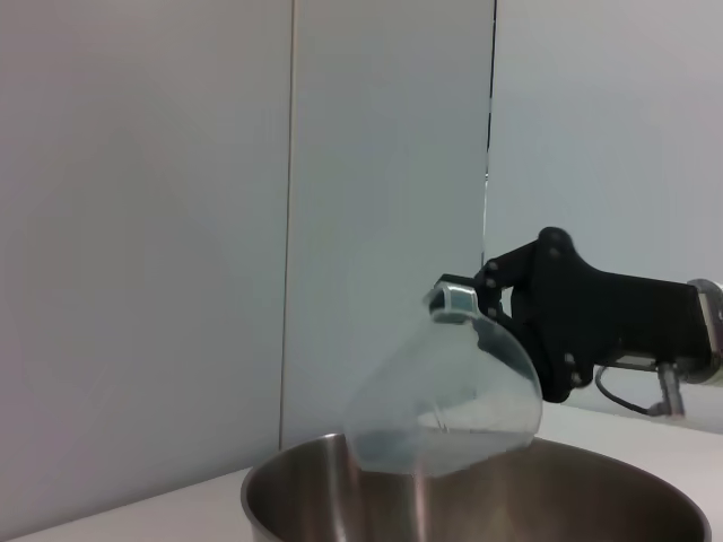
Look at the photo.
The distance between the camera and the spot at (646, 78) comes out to 81 centimetres.
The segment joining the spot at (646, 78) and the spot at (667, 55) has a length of 3 centimetres.
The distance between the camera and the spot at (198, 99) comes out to 56 centimetres.
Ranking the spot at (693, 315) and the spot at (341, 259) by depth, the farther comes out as the spot at (341, 259).
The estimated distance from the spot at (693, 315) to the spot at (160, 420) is 40 centimetres.
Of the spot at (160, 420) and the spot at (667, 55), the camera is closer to the spot at (160, 420).
